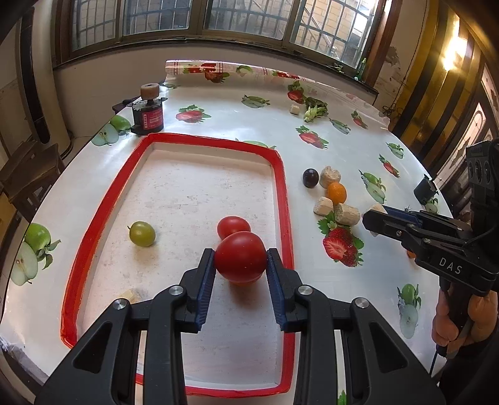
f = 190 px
If you scanned the image starting at its right edge, which would you reach last, the orange fruit at pixel 336,193 or the red tomato at pixel 239,255?
The red tomato
If a spotlight crossed the photo starting at the right edge, would it light the red-rimmed tray at pixel 84,259 after or before lighting the centre?
After
Someone sees this photo directly on a screen. Which half, right or left, should they look at to find the orange fruit at pixel 336,193?
Right
If the arm drove the camera straight at either of the red tomato at pixel 239,255 or the dark grape at pixel 311,176 at the same speed, which would leave more time to stop before impact?
The dark grape
Would someone who claims the red-rimmed tray at pixel 84,259 lies right of the image centre be mistaken?
Yes
